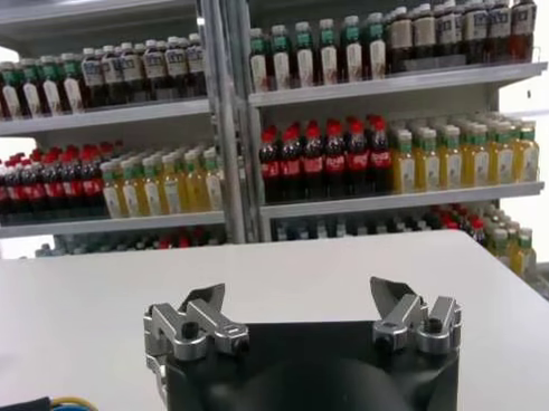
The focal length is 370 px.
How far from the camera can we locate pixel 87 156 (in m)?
1.264

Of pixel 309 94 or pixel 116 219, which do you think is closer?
pixel 309 94

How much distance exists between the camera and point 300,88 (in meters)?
1.117

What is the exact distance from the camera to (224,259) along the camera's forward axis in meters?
0.622

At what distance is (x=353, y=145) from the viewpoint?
1140 millimetres

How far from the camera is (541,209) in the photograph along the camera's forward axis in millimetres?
1470

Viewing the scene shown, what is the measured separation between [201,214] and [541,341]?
1.016 m

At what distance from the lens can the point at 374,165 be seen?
3.748 feet

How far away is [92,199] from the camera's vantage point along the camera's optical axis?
128.8 centimetres

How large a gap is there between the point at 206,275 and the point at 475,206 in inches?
44.29

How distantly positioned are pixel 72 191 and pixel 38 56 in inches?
26.67

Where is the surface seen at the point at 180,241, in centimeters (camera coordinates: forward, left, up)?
(133.8, 33.8, -13.2)

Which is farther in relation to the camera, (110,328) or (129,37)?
(129,37)

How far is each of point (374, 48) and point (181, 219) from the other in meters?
0.813

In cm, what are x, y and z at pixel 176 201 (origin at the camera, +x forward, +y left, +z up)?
(124.6, 33.0, 1.3)

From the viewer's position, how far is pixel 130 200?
1263 mm

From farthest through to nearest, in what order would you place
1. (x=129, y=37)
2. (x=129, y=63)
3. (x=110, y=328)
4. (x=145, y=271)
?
(x=129, y=37) > (x=129, y=63) > (x=145, y=271) > (x=110, y=328)

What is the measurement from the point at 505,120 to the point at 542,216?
610 millimetres

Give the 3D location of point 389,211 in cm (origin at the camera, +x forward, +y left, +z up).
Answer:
(136.5, -43.5, -2.4)

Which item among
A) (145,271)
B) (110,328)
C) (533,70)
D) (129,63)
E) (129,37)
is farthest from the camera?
(129,37)

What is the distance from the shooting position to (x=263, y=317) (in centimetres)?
43.5

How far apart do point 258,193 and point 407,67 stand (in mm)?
610

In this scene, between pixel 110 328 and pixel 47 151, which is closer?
pixel 110 328
